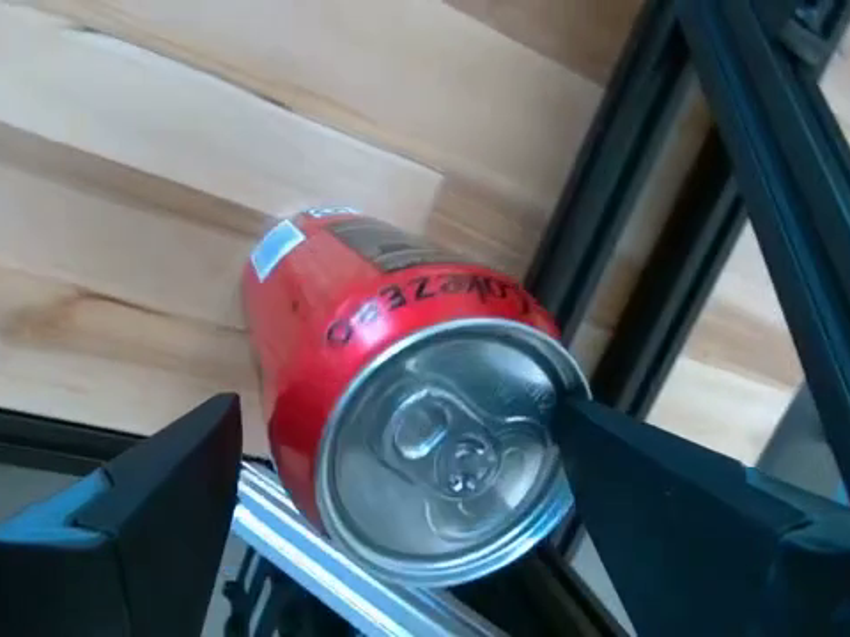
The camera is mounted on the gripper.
[request] Please report the distance between the fingertips and the red can near (402, 416). [millimeters]
[reply] 11
